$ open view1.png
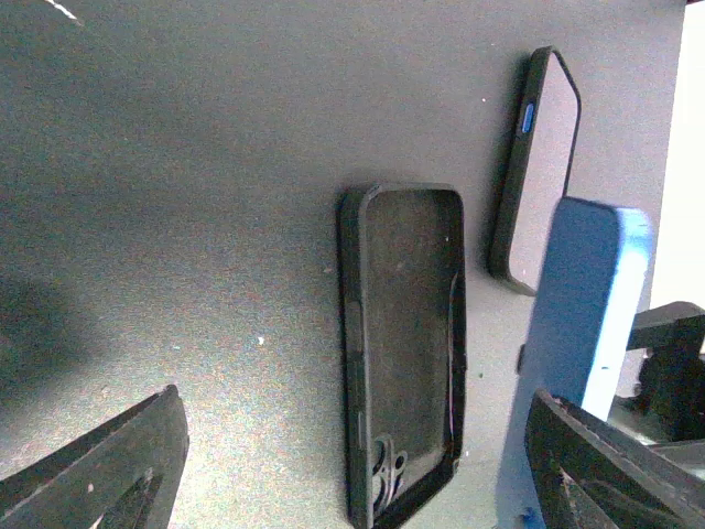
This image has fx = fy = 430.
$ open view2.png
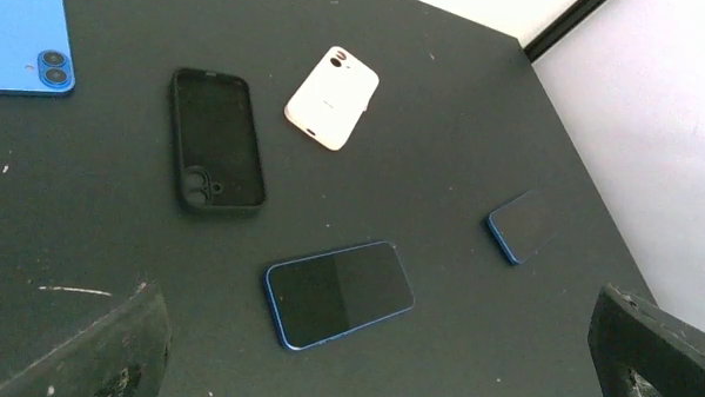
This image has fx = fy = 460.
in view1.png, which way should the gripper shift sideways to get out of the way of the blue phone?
left

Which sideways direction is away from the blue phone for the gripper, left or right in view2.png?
right

